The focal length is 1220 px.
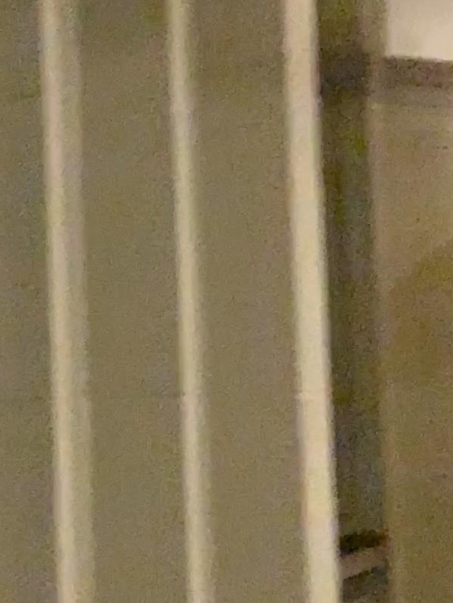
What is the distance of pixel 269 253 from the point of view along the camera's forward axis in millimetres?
2290

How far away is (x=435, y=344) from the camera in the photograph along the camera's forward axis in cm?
167

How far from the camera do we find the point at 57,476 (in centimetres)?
199

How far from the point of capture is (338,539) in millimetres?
2149

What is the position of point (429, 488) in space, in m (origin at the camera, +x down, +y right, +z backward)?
(0.25, 0.27, -1.65)

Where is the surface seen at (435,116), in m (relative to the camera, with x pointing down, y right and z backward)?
(-0.25, 0.28, -1.66)

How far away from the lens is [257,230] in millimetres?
2289

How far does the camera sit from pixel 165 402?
2113 mm

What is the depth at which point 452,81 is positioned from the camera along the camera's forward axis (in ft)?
5.40

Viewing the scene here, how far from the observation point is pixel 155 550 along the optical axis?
2077 mm

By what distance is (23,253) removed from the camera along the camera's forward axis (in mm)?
1997
